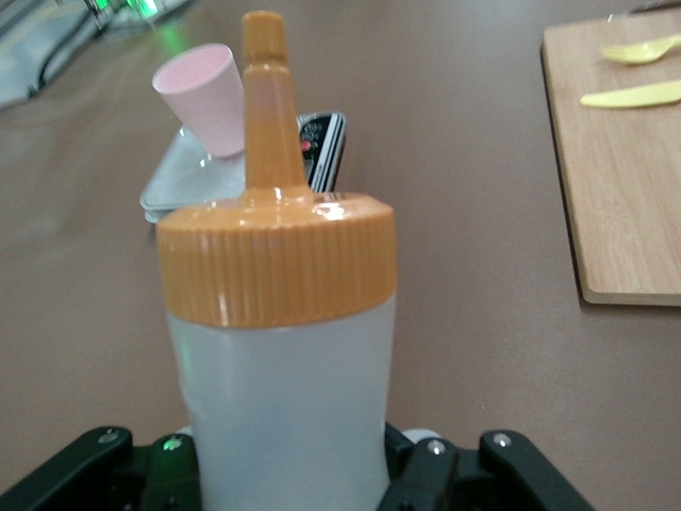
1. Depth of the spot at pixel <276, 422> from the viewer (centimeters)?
8.1 cm.
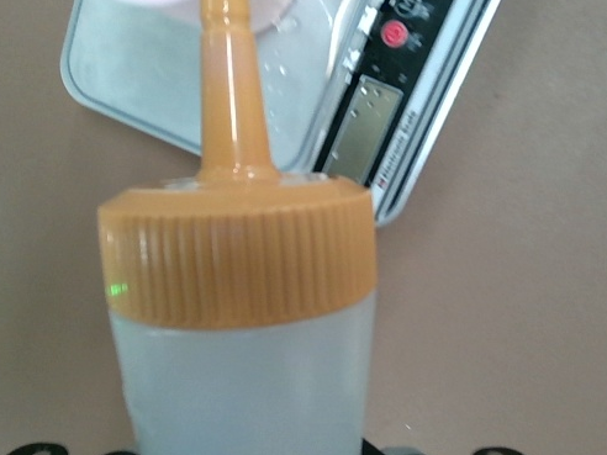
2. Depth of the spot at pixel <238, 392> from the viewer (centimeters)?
8.6 cm.
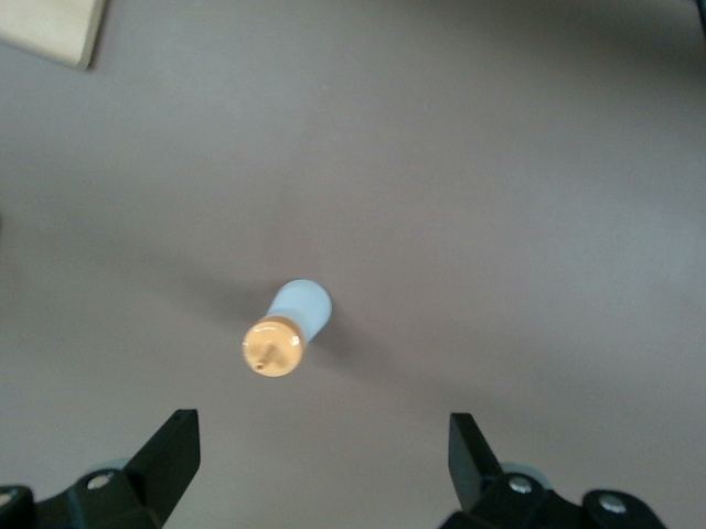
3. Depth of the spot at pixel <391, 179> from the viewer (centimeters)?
50.4 cm.
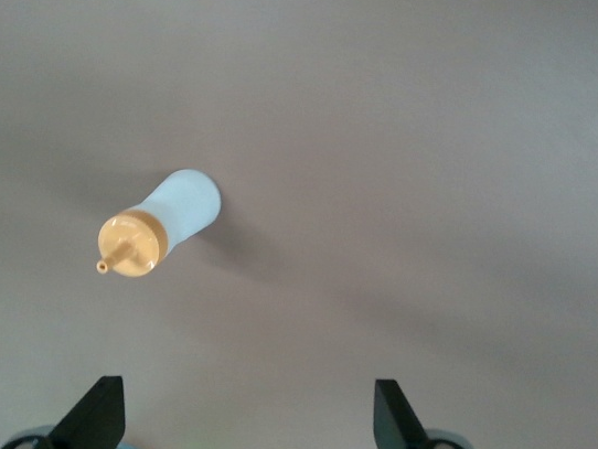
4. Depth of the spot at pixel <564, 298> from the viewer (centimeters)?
47.0 cm.
